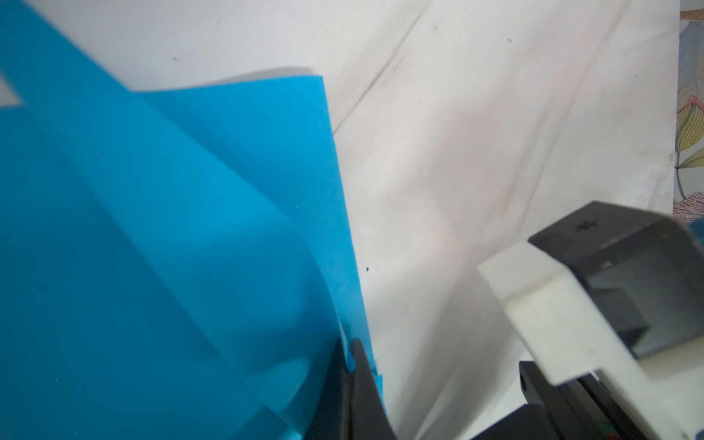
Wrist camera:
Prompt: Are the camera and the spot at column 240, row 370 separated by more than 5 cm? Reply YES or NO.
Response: YES.

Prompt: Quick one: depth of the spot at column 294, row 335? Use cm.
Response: Approximately 8.3 cm.

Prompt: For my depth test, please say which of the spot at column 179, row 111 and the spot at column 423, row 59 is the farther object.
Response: The spot at column 423, row 59.

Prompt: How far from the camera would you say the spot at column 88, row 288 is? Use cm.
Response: Approximately 5.7 cm.

